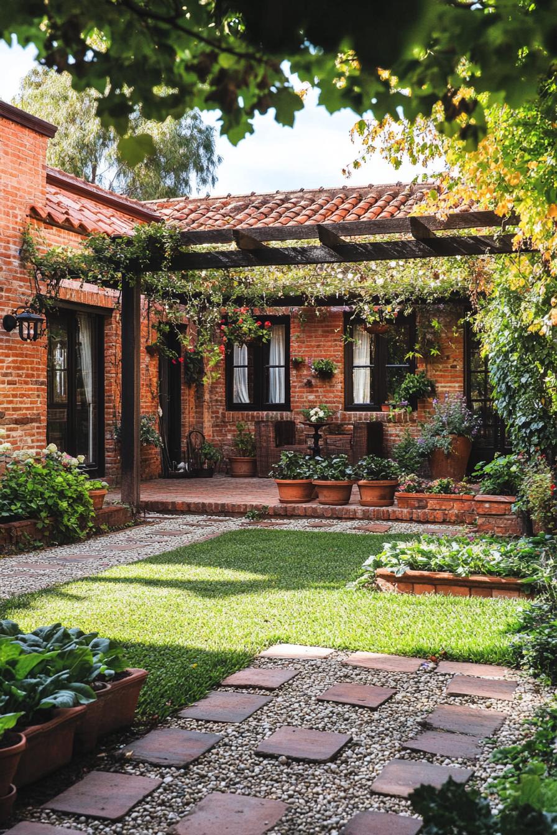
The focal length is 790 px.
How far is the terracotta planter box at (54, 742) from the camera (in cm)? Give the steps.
Endpoints: (86, 706), (18, 788)
True span ≈ 35.2 cm
Apparent span = √((86 − 18)² + (788 − 706)²) = 107 px
Distance from the camera = focal length × true span / apparent span = 790 × 35.2 / 107 = 259.9 cm
